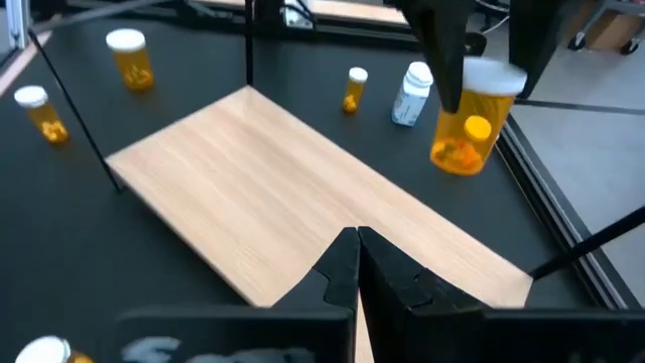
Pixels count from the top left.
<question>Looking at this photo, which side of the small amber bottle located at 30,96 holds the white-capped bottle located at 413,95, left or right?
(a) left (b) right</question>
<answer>b</answer>
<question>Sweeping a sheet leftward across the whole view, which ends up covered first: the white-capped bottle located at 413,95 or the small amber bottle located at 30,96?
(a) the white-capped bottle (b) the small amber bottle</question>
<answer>a</answer>
